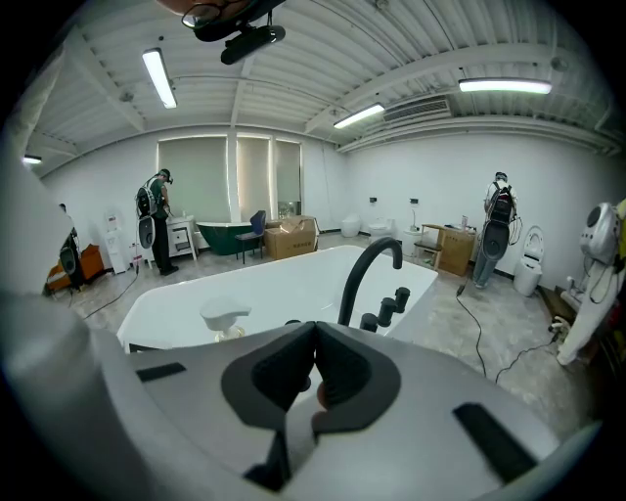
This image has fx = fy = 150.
**I want the one farther from the camera, pixel <326, 218> or pixel <434, 215>.**
pixel <326, 218>

**Pixel <284, 159> — depth in metres? Just the number.**
3.66

**Depth check: is pixel <307, 159> in front of pixel <401, 293> from the camera's point of view? Write 1 for yes and 0 for no.**
0

**Is the gap between the camera and pixel <348, 132> smaller than 5 metres? Write 1 for yes and 0 for no.**
1

**Give the depth of pixel <177, 259> relative to the camera. (in metres) Just the number.**
2.51

